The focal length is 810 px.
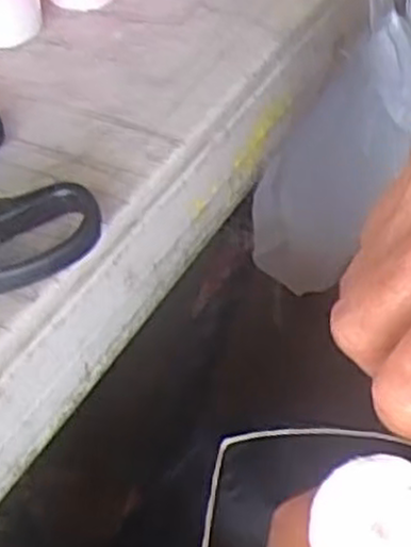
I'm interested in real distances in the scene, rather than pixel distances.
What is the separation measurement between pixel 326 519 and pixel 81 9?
0.864ft

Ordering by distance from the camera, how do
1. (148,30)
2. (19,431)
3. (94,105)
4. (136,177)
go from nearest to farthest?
(19,431) < (136,177) < (94,105) < (148,30)

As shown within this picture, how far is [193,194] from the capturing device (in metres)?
0.312

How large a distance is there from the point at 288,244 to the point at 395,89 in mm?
240

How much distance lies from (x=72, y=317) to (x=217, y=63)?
130 millimetres

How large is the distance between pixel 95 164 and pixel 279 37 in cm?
10.5

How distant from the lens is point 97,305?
27.6 cm

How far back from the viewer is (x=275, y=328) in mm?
1023

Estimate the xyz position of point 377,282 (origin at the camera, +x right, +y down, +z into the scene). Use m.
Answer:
(0.044, 0.002, 0.208)

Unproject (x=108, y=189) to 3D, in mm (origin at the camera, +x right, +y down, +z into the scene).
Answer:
(-33, -28, 290)

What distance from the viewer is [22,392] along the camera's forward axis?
0.252 m

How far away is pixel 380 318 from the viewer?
0.207 meters

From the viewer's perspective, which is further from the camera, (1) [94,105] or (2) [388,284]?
(1) [94,105]

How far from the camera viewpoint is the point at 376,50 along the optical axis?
0.452 m

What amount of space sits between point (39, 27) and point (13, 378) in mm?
175

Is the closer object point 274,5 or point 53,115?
point 53,115

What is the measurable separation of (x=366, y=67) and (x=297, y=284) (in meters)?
0.258

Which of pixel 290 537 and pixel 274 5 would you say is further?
pixel 274 5

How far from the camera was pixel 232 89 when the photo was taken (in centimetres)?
32.9

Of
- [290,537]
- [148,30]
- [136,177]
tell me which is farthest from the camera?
[148,30]

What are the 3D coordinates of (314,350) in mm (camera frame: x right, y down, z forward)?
(137, 96, 1011)

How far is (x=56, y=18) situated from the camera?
1.210ft

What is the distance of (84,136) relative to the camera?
312 mm
